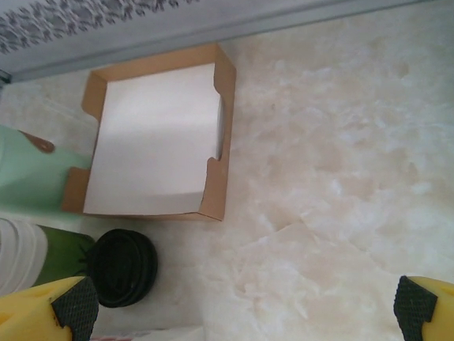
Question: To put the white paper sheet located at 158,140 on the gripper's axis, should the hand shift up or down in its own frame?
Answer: down

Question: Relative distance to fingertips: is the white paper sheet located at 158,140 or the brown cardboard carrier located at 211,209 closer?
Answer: the brown cardboard carrier

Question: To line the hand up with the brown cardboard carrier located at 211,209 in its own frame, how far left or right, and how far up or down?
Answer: 1.4 inches left, 4.3 inches down

